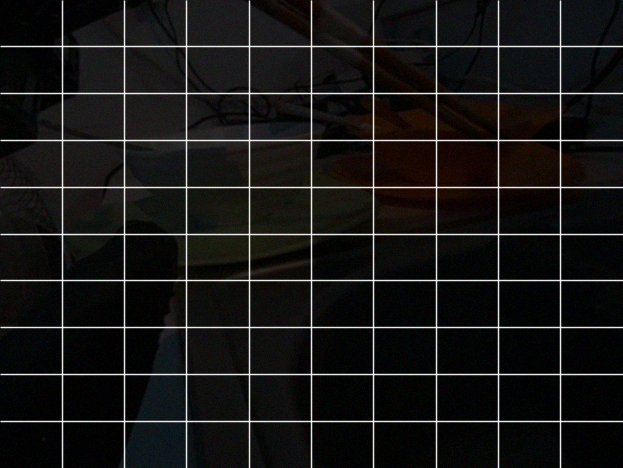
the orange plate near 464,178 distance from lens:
41.1 centimeters
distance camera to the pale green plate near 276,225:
32.7 centimeters
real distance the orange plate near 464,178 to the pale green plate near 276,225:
18.3 centimeters
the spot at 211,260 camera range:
27.2 centimeters
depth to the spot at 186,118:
83.8 centimeters
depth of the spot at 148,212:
38.1 centimeters
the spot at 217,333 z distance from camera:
22.1 centimeters
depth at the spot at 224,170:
30.2 centimeters
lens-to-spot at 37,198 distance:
53.7 centimeters
